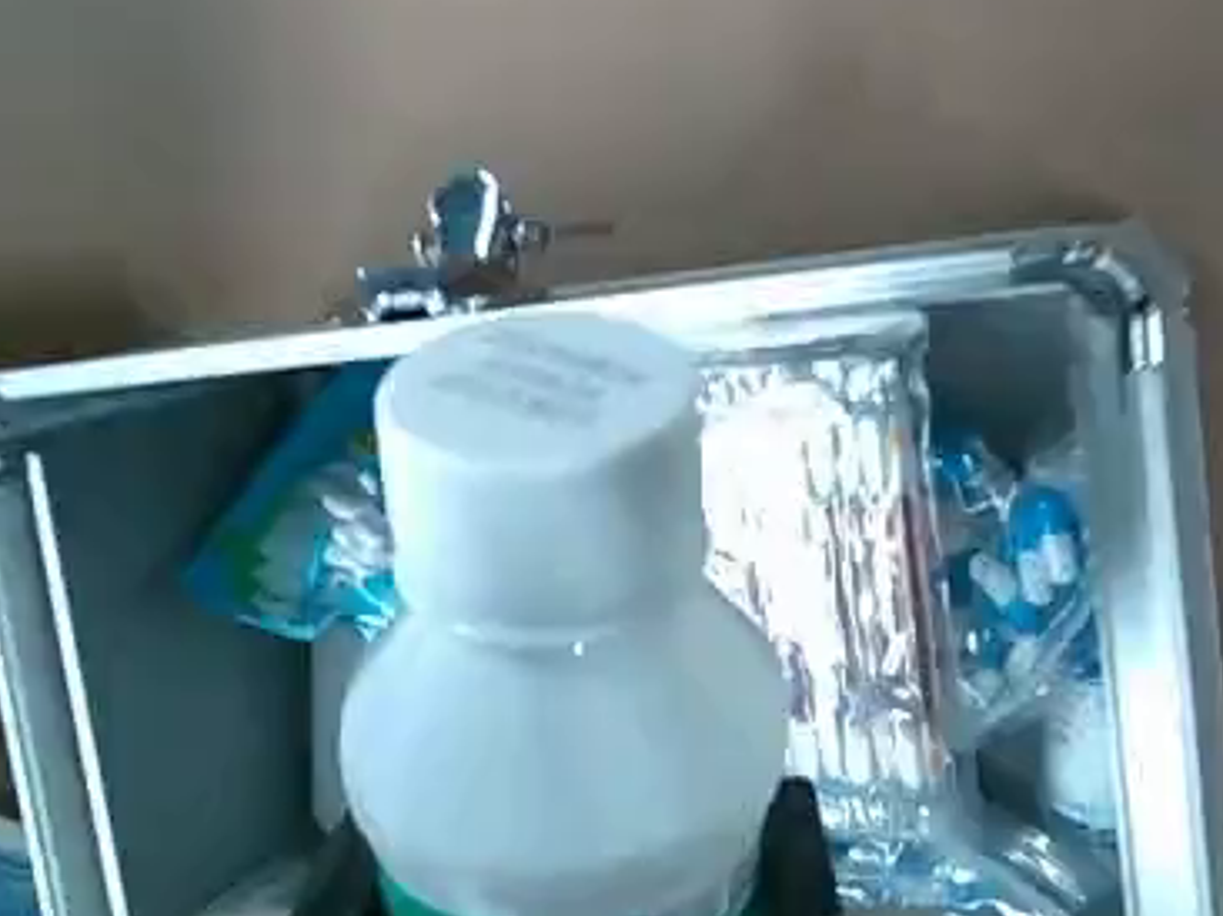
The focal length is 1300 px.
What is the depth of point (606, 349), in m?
0.12
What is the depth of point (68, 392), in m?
0.28
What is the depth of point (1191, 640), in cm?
18.7
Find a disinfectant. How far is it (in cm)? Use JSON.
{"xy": [569, 723], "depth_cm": 11.0}
